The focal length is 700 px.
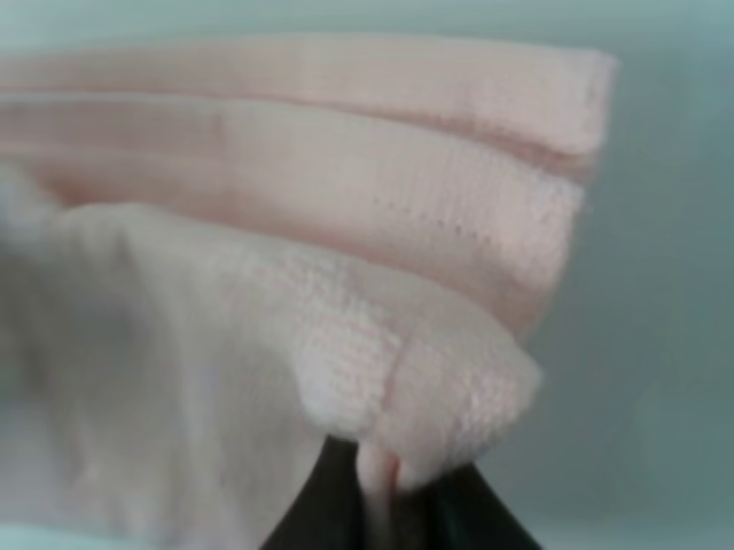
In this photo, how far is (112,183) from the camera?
179mm

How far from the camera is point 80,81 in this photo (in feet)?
0.575

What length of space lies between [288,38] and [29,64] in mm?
66

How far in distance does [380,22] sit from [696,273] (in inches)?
3.76

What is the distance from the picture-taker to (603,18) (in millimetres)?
155

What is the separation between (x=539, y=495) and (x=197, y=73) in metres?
0.142

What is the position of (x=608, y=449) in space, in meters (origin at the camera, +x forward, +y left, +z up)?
(0.185, -0.062, -0.045)

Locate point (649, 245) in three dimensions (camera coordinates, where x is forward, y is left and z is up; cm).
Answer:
(16.8, -6.7, 0.7)

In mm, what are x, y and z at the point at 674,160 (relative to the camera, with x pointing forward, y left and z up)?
(162, -70, 27)

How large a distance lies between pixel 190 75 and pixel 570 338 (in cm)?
11.5

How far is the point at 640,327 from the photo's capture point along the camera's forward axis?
17.4cm

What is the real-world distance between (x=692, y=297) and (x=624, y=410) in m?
0.034

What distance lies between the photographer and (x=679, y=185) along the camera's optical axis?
0.163m

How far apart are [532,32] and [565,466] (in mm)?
111

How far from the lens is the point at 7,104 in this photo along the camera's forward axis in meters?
0.177

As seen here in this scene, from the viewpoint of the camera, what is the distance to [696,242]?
6.55 inches

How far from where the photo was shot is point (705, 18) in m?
0.152

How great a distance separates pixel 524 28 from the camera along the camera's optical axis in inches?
6.20
